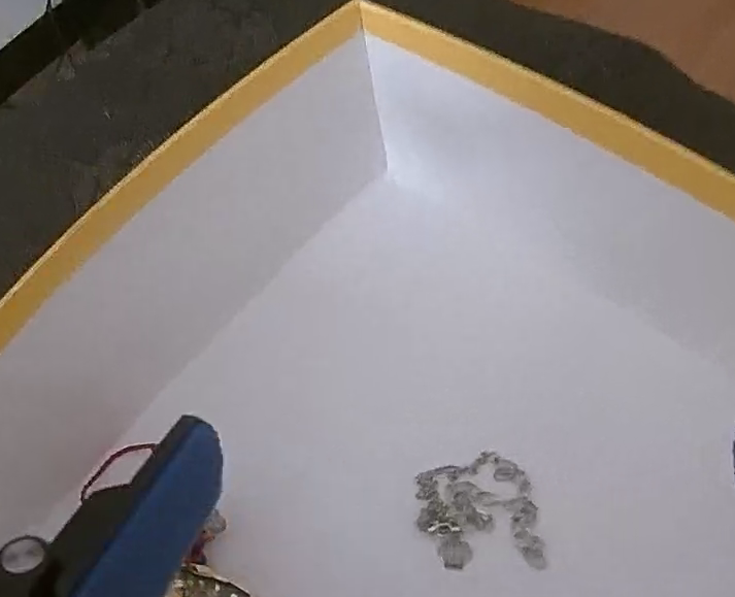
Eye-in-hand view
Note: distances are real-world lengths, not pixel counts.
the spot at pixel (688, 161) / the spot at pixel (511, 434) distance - 13.0 cm
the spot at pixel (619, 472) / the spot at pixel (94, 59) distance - 43.8 cm
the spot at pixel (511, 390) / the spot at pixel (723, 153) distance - 18.8 cm
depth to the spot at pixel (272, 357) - 28.3 cm
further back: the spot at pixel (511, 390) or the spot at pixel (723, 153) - the spot at pixel (723, 153)
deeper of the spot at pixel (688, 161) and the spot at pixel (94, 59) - the spot at pixel (94, 59)
